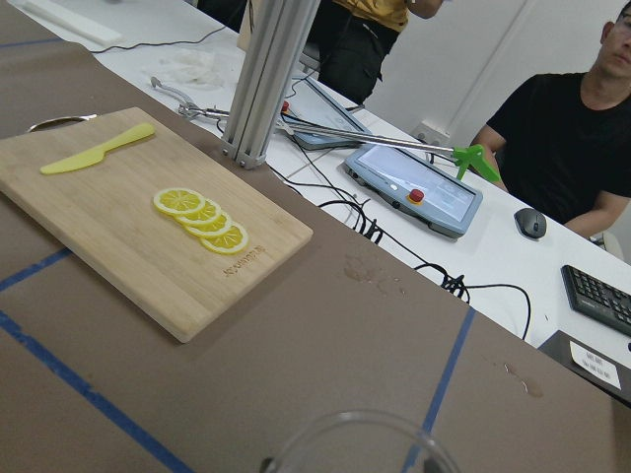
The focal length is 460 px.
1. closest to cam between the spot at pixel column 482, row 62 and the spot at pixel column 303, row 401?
the spot at pixel column 303, row 401
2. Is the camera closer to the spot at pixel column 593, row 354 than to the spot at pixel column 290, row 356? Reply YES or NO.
NO
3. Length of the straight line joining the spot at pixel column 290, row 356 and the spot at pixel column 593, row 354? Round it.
52 cm
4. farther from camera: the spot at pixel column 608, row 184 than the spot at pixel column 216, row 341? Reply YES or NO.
YES
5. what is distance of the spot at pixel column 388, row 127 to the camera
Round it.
123 cm
